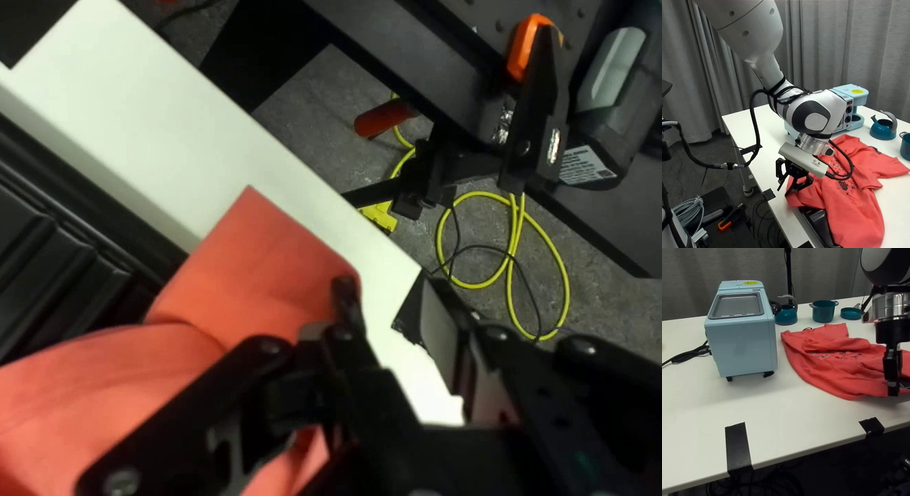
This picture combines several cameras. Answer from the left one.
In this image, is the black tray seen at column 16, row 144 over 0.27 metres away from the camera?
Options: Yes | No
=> No
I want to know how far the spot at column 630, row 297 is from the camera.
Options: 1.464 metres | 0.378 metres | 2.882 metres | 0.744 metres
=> 1.464 metres
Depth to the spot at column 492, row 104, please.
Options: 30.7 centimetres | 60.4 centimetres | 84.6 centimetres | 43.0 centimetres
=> 30.7 centimetres
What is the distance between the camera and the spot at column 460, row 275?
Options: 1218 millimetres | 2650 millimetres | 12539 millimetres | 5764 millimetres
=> 1218 millimetres
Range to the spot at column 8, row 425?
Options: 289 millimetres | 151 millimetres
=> 151 millimetres
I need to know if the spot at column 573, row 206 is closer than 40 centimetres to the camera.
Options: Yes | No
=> Yes
